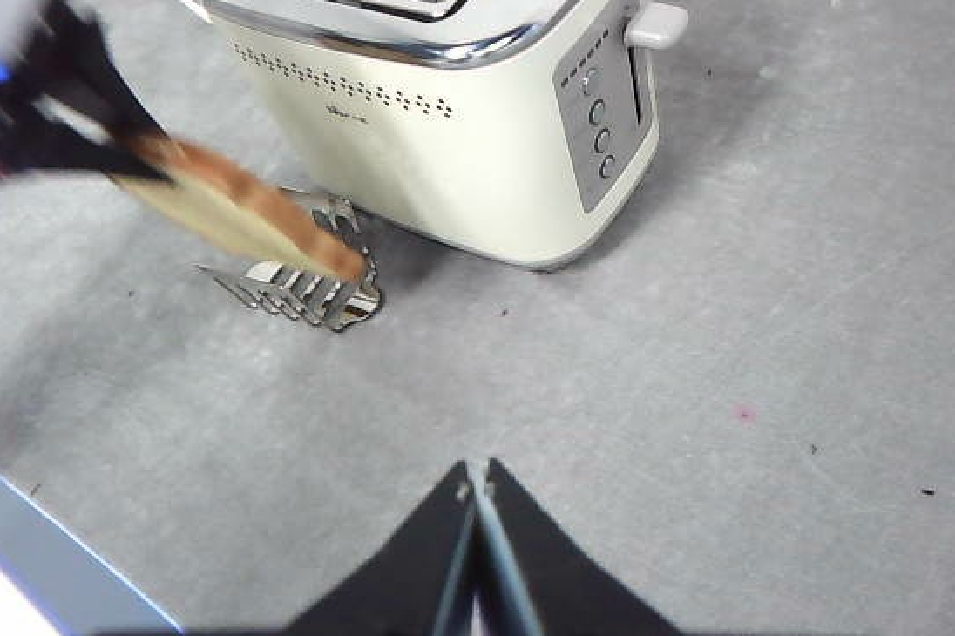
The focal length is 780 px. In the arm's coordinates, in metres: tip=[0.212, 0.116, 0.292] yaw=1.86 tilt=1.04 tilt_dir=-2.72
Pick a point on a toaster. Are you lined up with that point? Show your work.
Toaster: at (450, 61)
Going straight down, the gripper lands: below the image
Gap right in the image ≈ -0.035 m
Gap up in the image ≈ 0.270 m
Image right, in the arm's axes = (cos(yaw), sin(yaw)) = (cos(1.86), sin(1.86)) = (-0.285, 0.958)
Image up, in the arm's axes = (-sin(yaw), cos(yaw)) = (-0.958, -0.285)
Move = gap right * image right + gap up * image up = -0.035 * (-0.285, 0.958) + 0.270 * (-0.958, -0.285) = (-0.249, -0.110) m
Goal = tip + move = (0.212, 0.116) + (-0.249, -0.110) = (-0.037, 0.006) m
Length of the move = sqrt((-0.249)^2 + (-0.110)^2) = 0.272 m
Lined up (within 0.02 m)? 0.272 >= 0.02, so no
